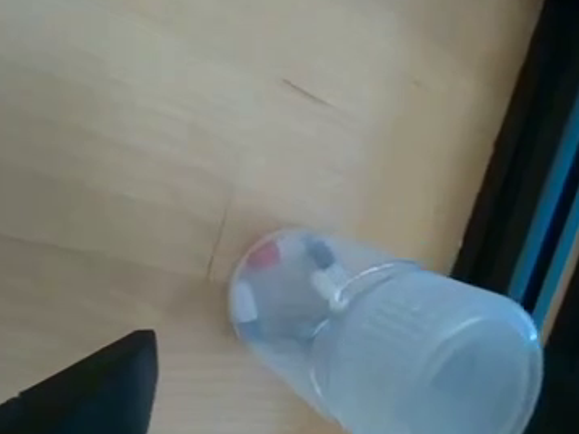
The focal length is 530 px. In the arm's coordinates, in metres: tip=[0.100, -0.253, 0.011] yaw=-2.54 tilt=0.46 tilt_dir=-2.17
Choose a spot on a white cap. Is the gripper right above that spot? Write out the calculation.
White cap: pixel (395, 366)
Spot straight below the gripper: (316, 361)
Gap right in the image ≈ -0.002 m
Gap up in the image ≈ 0.009 m
Image right, in the arm's axes = (cos(yaw), sin(yaw)) = (cos(-2.54), sin(-2.54)) = (-0.824, -0.566)
Image up, in the arm's axes = (-sin(yaw), cos(yaw)) = (0.566, -0.824)
Move = gap right · image right + gap up · image up = -0.002 · (-0.824, -0.566) + 0.009 · (0.566, -0.824) = (0.007, -0.006) m
Goal = tip + move = (0.100, -0.253) + (0.007, -0.006) = (0.107, -0.259) m
Length of the move = √(0.007² + (-0.006)²) = 0.009 m
Lined up (within 0.02 m)? 0.009 < 0.02, so yes
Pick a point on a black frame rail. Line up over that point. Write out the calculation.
Black frame rail: pixel (557, 198)
Spot straight below the gripper: (316, 361)
Gap right in the image ≈ 0.075 m
Gap up in the image ≈ 0.032 m
Image right, in the arm's axes = (cos(yaw), sin(yaw)) = (cos(-2.54), sin(-2.54)) = (-0.824, -0.566)
Image up, in the arm's axes = (-sin(yaw), cos(yaw)) = (0.566, -0.824)
Move = gap right · image right + gap up · image up = 0.075 · (-0.824, -0.566) + 0.032 · (0.566, -0.824) = (-0.044, -0.069) m
Goal = tip + move = (0.100, -0.253) + (-0.044, -0.069) = (0.056, -0.322) m
Length of the move = √((-0.044)² + (-0.069)²) = 0.082 m
Lined up to begin with (within 0.02 m)? 0.082 ≥ 0.02, so no
